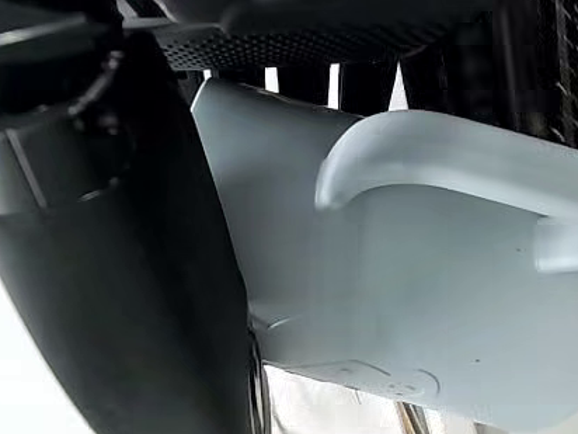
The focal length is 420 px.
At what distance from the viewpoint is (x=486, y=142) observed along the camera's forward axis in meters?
0.084

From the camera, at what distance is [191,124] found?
0.219 ft

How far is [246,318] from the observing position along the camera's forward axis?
0.288ft

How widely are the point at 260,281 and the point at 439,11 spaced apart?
5.9 cm

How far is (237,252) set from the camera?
8.8 centimetres

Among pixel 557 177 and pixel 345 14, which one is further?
pixel 557 177

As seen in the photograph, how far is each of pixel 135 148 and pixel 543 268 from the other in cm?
9.3

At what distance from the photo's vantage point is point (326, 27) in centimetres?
6.4

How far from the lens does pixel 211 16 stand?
5.8 cm

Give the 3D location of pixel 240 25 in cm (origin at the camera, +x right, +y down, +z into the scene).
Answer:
(-0.7, -2.7, 6.0)

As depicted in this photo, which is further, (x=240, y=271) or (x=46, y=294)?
(x=240, y=271)

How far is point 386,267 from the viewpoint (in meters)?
0.094

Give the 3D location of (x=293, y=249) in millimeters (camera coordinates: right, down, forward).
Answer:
(1, 7, 90)

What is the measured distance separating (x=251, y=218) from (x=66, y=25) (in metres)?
0.049

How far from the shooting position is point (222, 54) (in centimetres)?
8.0

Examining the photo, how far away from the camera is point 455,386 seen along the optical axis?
10.8 cm

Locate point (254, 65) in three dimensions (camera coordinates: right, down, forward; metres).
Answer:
(-0.007, -0.031, 0.087)

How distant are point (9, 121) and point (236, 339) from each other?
54mm

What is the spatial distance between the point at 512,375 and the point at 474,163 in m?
0.059

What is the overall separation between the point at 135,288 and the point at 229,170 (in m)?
0.036

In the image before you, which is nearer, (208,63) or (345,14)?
(345,14)
